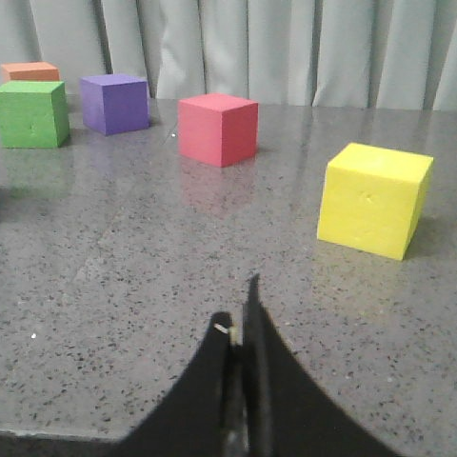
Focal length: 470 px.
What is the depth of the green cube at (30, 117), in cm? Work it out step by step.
Actual span: about 7.3 cm
Edge pixels: (30, 81), (30, 148)
Span in the image = 148 - 81 = 67 px
Distance = focal length * actual span / span in the image = 470 * 7.3 / 67 = 51.2 cm
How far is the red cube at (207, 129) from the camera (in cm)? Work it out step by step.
Actual span: about 8.2 cm
Edge pixels: (179, 129), (256, 129)
Span in the image = 256 - 179 = 77 px
Distance = focal length * actual span / span in the image = 470 * 8.2 / 77 = 50.1 cm
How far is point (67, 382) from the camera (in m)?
0.218
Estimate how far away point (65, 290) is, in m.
0.282
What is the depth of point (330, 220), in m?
0.338
